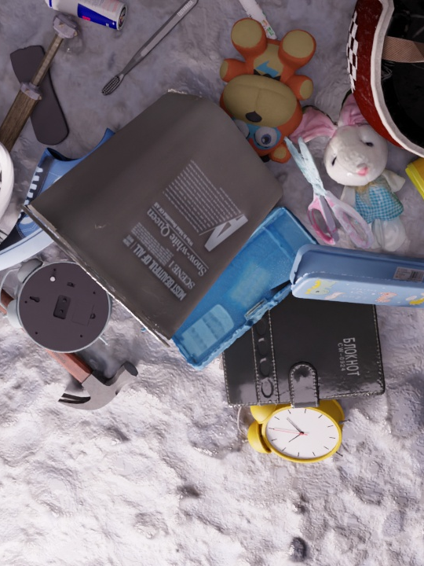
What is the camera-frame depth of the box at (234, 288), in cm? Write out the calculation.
Opposite edges: (302, 224), (189, 364)
True size across the view ≈ 22.4 cm
Size in the image = √((302 − 189)² + (364 − 224)²) = 180 px
Focal length ≈ 720 px
Distance from the camera = focal length × true size / size in the image = 720 × 22.4 / 180 = 89.6 cm
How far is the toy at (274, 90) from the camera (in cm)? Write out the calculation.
Opposite edges: (260, 23), (261, 158)
True size across the view ≈ 16.0 cm
Size in the image = √((261 − 260)² + (158 − 23)²) = 135 px
Distance from the camera = focal length × true size / size in the image = 720 × 16.0 / 135 = 85.3 cm
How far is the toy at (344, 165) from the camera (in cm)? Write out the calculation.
Opposite edges: (349, 94), (396, 252)
True size across the view ≈ 19.7 cm
Size in the image = √((396 − 349)² + (252 − 94)²) = 165 px
Distance from the camera = focal length × true size / size in the image = 720 × 19.7 / 165 = 86.0 cm
